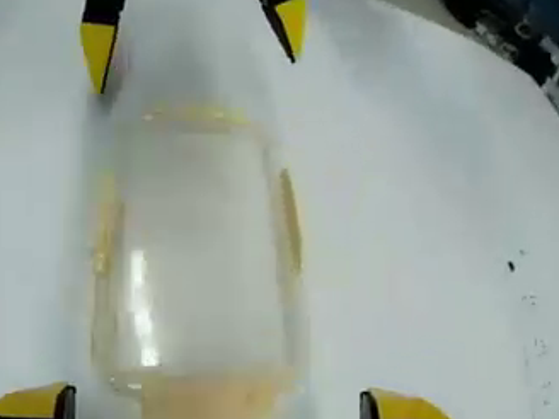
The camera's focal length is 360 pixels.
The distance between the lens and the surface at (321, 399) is 17 centimetres.
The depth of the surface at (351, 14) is 47 centimetres.
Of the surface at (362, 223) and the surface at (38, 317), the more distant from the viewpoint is the surface at (362, 223).
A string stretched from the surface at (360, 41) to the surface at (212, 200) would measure 32 centimetres.
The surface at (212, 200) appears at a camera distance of 22 centimetres.
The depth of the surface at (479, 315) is 24 centimetres.
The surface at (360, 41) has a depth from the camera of 41 centimetres.
